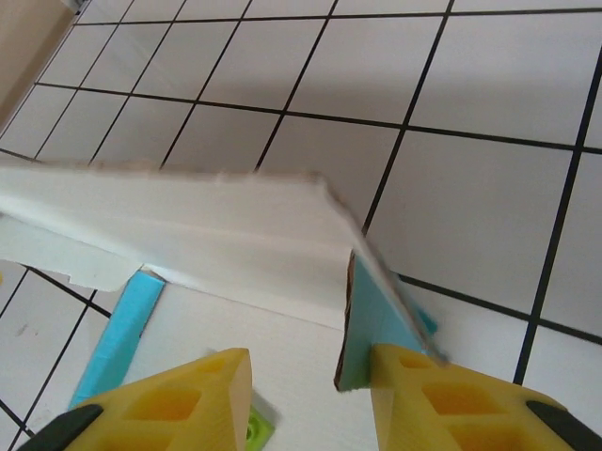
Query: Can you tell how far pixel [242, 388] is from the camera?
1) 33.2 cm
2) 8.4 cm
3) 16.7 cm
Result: 2
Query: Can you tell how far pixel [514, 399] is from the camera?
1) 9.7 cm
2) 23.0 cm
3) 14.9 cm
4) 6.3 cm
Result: 4
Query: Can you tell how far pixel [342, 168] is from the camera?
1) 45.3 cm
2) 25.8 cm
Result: 2
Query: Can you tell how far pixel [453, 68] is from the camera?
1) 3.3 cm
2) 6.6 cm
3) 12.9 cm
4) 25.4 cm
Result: 4
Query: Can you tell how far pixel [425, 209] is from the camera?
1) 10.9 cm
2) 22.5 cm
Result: 2
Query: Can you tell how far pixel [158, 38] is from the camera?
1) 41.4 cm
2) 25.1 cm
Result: 1
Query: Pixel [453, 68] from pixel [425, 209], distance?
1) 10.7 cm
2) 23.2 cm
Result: 1
